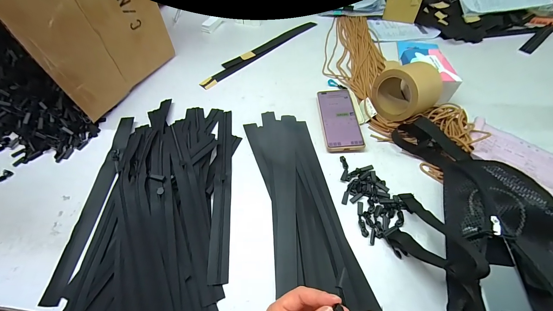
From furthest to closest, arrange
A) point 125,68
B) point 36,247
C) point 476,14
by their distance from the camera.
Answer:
point 476,14
point 125,68
point 36,247

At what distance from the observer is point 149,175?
0.39 metres

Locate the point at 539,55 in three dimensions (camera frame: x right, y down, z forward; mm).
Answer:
(703, -269, 629)

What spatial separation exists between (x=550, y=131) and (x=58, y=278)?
37.22 inches

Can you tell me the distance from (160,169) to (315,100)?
36.1cm

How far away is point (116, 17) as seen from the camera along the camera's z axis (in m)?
0.49

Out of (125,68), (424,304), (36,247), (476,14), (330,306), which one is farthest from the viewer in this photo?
(476,14)

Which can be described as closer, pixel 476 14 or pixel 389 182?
pixel 389 182

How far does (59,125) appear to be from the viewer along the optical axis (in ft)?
1.61

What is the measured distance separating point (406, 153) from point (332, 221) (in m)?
0.21

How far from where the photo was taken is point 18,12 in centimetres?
35.6

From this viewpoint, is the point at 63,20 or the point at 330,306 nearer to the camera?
the point at 330,306

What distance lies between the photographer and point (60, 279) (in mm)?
355

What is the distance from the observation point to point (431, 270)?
0.35 metres

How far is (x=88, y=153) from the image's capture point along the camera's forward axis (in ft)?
1.60

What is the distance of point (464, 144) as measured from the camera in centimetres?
42.5

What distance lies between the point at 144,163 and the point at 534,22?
3.689 ft

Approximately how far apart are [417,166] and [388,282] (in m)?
0.22

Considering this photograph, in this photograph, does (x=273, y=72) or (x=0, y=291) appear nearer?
(x=0, y=291)

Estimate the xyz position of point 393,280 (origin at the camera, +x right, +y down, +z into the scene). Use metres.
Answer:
(0.172, 0.184, 0.346)

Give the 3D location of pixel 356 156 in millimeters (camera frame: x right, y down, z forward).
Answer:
(159, 1, 469)

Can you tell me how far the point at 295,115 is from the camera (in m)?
0.53

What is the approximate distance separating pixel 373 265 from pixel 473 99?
1.542 feet
